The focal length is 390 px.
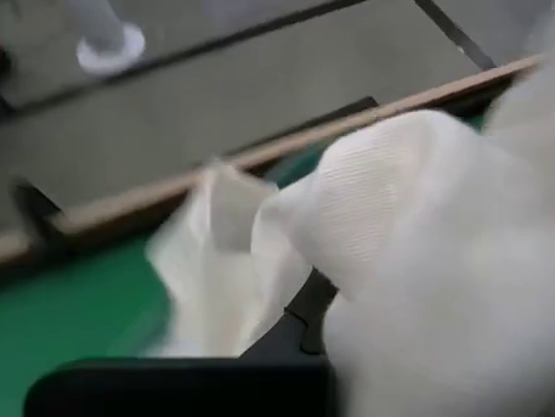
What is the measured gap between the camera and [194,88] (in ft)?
5.326

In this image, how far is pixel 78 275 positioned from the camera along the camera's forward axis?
320 mm

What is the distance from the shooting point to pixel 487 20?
5.364ft

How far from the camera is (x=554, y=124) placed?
71 mm

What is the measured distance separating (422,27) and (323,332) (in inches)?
74.39

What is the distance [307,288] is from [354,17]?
1.901 meters

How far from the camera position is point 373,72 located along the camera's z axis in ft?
5.108

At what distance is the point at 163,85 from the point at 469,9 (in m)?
1.368

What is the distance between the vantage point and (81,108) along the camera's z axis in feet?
5.347

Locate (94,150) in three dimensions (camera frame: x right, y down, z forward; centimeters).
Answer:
(-68.1, -21.7, 150.9)

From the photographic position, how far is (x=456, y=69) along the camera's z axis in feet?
4.970

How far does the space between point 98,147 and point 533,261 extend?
5.363 ft

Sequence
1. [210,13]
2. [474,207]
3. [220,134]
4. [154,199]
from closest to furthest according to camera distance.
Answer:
1. [474,207]
2. [154,199]
3. [220,134]
4. [210,13]

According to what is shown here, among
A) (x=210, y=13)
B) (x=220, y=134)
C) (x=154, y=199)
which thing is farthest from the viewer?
(x=210, y=13)

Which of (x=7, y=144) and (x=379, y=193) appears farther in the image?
(x=7, y=144)

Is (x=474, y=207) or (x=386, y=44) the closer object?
(x=474, y=207)

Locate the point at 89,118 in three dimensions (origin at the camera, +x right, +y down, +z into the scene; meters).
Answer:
(-0.739, -0.354, 1.598)

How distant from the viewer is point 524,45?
1.539 m

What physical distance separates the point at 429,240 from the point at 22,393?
31.7 cm

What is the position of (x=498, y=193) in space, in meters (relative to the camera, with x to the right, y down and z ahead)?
(0.038, -0.002, 0.064)

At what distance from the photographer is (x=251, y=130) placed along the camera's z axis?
1477mm

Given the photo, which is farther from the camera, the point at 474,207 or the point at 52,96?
the point at 52,96

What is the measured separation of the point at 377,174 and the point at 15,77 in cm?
210.7
